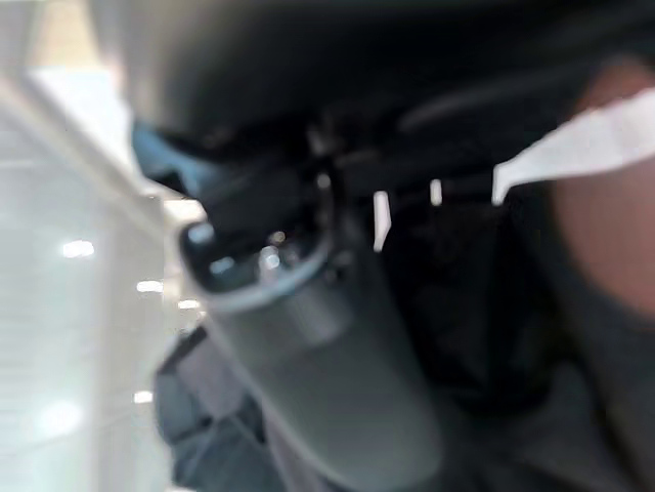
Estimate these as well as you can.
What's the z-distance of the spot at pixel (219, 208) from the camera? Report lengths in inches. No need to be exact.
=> about 3 in
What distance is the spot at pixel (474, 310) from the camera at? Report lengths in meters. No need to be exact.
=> about 0.09 m
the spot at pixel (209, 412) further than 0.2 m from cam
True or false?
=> false
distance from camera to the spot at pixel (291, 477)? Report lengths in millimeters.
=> about 93 mm
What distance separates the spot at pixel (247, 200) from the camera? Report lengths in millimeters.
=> about 66 mm
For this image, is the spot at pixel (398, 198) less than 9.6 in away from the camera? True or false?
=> true
